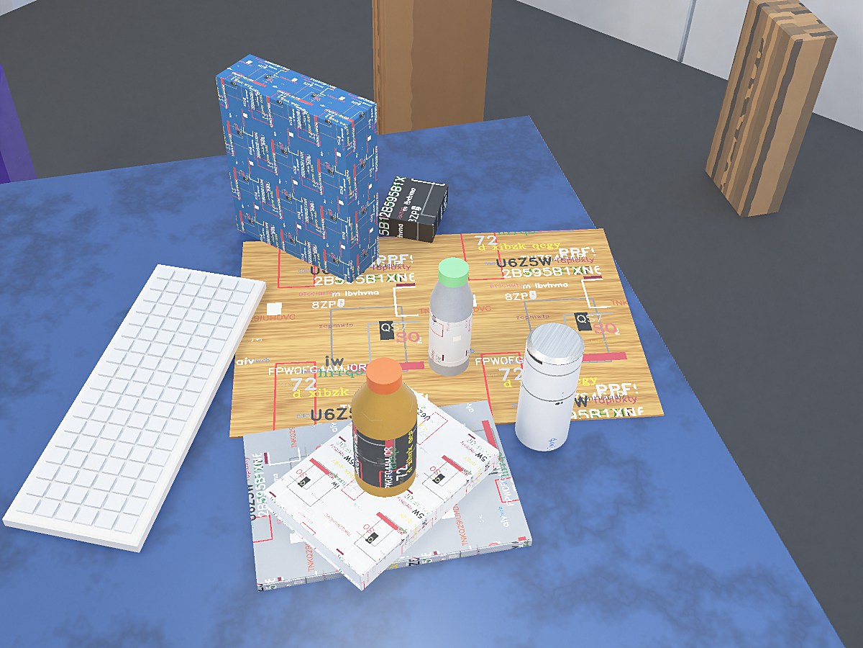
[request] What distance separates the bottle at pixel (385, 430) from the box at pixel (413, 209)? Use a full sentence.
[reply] The bottle at pixel (385, 430) and the box at pixel (413, 209) are 43.8 cm apart.
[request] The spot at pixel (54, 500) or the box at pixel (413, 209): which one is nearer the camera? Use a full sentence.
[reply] Weighing the spot at pixel (54, 500) against the box at pixel (413, 209) for camera distance, the nearer is the spot at pixel (54, 500).
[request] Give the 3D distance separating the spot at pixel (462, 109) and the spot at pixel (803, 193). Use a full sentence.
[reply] The segment joining the spot at pixel (462, 109) and the spot at pixel (803, 193) has a length of 100.0 cm.
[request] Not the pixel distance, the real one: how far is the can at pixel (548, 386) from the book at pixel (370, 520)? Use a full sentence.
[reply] The real-world distance between the can at pixel (548, 386) and the book at pixel (370, 520) is approximately 20.2 cm.
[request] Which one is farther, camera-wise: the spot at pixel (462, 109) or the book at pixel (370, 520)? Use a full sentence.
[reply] Between the spot at pixel (462, 109) and the book at pixel (370, 520), the greater distance from the camera belongs to the spot at pixel (462, 109).
